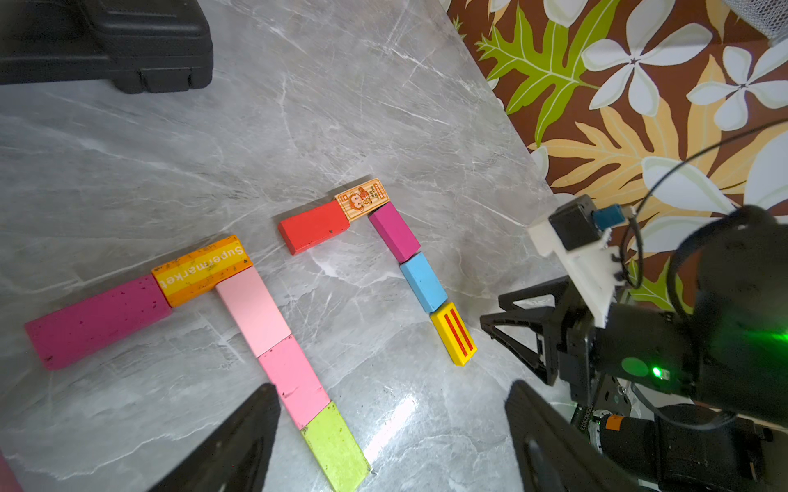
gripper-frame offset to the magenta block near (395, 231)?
Right 0.1 in / down 1.5 in / forward 8.4 in.
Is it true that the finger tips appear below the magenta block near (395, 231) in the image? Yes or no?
Yes.
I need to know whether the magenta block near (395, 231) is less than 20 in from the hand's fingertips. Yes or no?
Yes.
